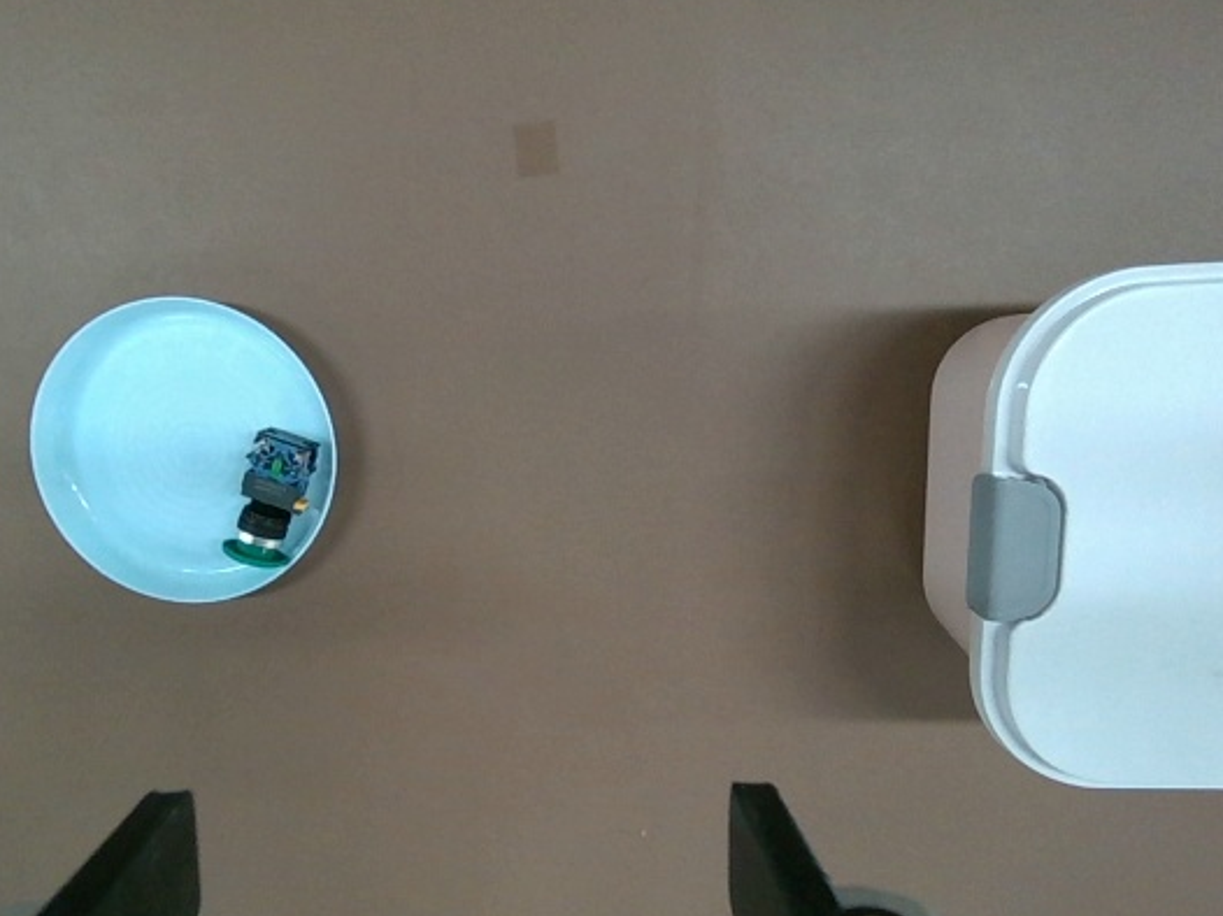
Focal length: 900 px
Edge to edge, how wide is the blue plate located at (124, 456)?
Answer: 18.7 cm
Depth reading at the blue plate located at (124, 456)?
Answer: 55.4 cm
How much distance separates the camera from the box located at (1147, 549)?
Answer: 39.0 cm
